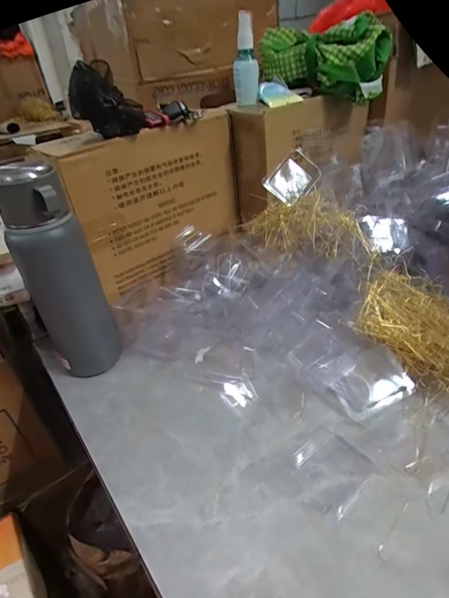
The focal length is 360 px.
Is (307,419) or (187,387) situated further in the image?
(187,387)

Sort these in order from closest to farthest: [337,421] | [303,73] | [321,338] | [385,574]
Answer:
[385,574] < [337,421] < [321,338] < [303,73]

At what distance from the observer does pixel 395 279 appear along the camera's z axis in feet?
1.510

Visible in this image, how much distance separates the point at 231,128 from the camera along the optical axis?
585mm

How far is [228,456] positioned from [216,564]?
0.101 metres

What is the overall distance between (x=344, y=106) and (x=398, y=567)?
666mm

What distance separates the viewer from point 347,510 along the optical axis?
1.100 ft

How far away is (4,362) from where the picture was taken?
1.882 feet

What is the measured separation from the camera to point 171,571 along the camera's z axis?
1.021 feet

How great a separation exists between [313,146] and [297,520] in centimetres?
54.6

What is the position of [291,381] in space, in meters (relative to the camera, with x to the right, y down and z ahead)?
(0.084, 0.104, 0.457)

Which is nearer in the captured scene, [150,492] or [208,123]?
[150,492]

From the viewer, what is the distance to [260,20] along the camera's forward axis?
72.5cm

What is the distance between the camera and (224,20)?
725 mm

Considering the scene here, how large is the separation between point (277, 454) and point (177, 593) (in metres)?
0.151

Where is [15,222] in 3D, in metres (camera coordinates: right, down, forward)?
(-0.227, -0.083, 0.398)

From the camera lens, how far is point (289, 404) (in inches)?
17.26

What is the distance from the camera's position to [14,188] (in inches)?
14.43

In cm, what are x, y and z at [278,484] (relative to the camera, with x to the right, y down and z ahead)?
(5.3, 18.4, 36.1)

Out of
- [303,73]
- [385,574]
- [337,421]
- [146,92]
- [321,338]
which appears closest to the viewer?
[385,574]

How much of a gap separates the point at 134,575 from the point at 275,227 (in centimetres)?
61.6

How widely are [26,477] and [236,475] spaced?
1.798 ft
